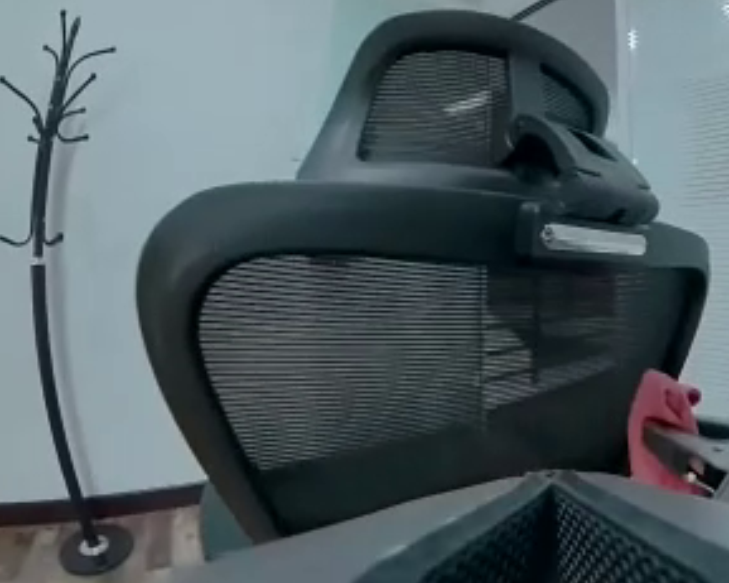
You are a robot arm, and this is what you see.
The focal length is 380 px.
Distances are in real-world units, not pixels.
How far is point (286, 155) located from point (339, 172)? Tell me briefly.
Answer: Approximately 1459 millimeters.
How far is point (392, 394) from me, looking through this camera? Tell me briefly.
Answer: It's about 262 millimeters away.
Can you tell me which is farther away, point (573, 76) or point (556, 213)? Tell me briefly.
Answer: Point (573, 76), by depth.
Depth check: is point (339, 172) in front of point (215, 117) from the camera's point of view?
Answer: yes
